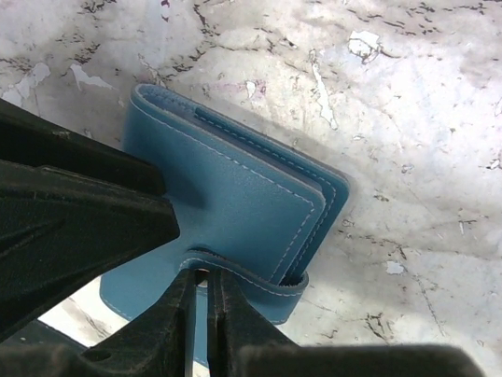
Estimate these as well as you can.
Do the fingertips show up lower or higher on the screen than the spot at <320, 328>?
higher
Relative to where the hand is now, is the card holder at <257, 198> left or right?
right
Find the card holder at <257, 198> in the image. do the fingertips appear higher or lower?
lower
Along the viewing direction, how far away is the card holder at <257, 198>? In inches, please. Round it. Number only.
5
